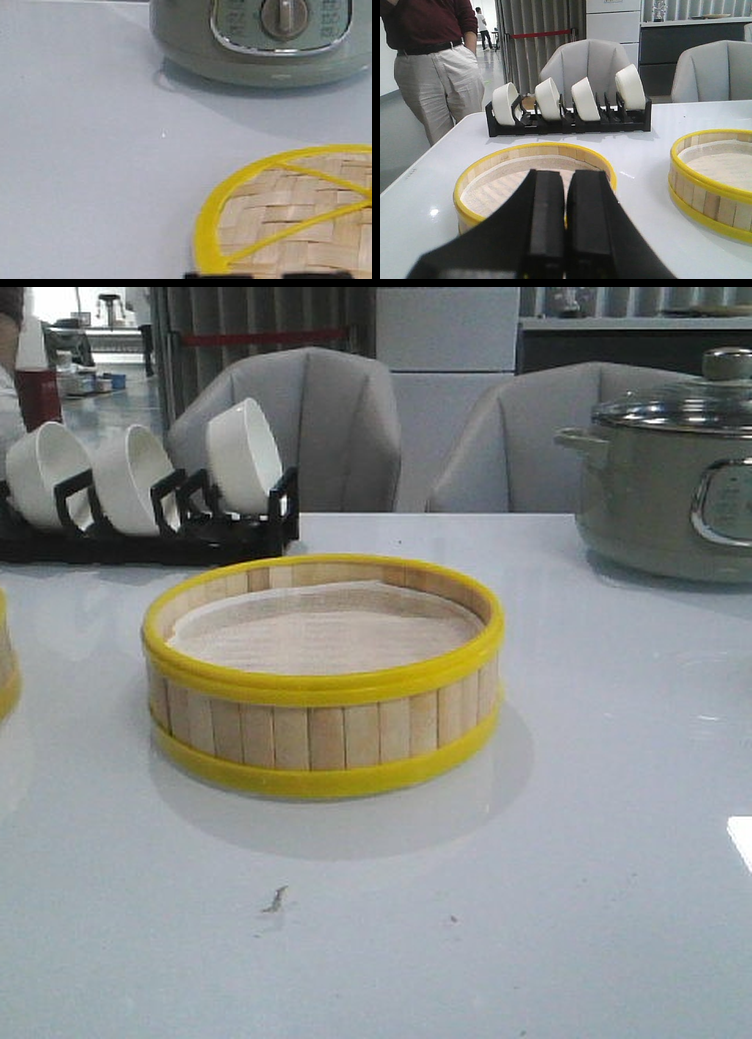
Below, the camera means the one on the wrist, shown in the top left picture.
[request] Judging from the image, how far is the point at (137, 77) from the point at (306, 75), in millimetres? Roughly is fine. Number only.
[reply] 168
[request] Judging from the image, how far is the point at (51, 215) from the point at (151, 270), in millimetres? Roughly is fine. Number only.
[reply] 90
[request] Judging from the image, how far is the point at (211, 44) from the point at (286, 229), in millimetres? Roughly is fine. Number only.
[reply] 249
[request] Need depth of the point at (51, 215) from the camera. I need it in millimetres. Roughly is fine. Number only.
[reply] 443
[request] How much distance separates the camera from the point at (151, 270), in millimetres? Roughly is fine. Number only.
[reply] 390
